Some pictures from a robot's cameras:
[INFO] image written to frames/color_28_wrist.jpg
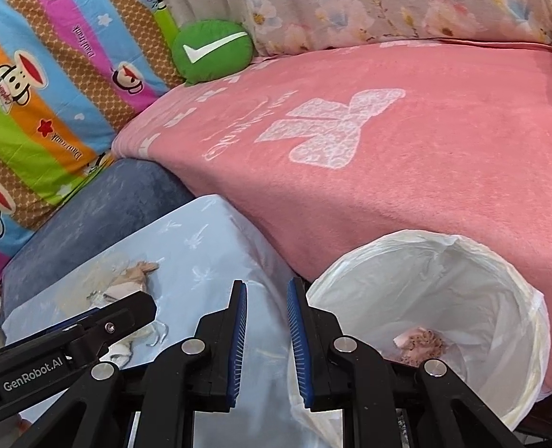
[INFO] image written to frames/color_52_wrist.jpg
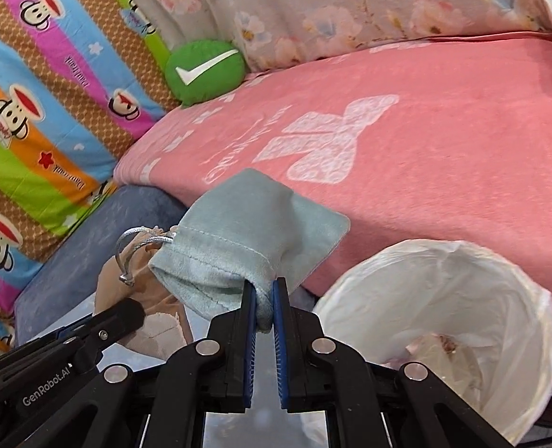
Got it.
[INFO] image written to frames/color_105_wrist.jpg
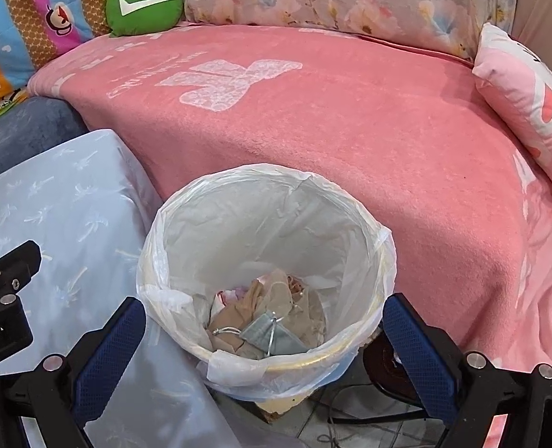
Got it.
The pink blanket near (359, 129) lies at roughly 0.392 m from the camera.
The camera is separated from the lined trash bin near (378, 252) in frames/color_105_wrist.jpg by 0.282 m.
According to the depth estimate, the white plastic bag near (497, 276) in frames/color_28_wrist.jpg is 0.239 m from the camera.
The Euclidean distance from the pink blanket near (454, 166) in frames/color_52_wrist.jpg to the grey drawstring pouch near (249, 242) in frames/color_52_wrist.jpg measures 0.315 m.
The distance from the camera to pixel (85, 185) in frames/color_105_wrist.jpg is 0.377 m.
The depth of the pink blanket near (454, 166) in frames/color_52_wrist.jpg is 0.320 m.
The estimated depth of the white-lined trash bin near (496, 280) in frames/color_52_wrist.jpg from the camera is 0.242 m.
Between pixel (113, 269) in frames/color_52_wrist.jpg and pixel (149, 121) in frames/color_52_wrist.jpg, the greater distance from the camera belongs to pixel (149, 121) in frames/color_52_wrist.jpg.
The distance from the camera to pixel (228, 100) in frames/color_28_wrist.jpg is 0.800 m.
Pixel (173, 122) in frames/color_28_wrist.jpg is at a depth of 0.844 m.
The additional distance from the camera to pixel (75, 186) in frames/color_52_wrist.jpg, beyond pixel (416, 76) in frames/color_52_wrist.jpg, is 0.402 m.
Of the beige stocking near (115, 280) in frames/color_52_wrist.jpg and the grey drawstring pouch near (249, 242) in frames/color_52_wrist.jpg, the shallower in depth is the grey drawstring pouch.
